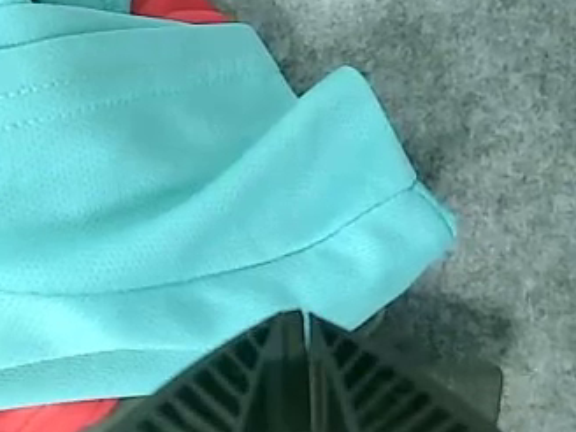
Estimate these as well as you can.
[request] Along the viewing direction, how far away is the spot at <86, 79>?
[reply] 18.2 cm
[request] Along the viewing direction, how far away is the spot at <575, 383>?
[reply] 25.6 cm
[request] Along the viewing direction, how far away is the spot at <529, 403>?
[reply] 25.9 cm
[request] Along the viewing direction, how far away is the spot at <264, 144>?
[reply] 20.1 cm
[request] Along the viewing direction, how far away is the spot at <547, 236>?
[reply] 25.2 cm
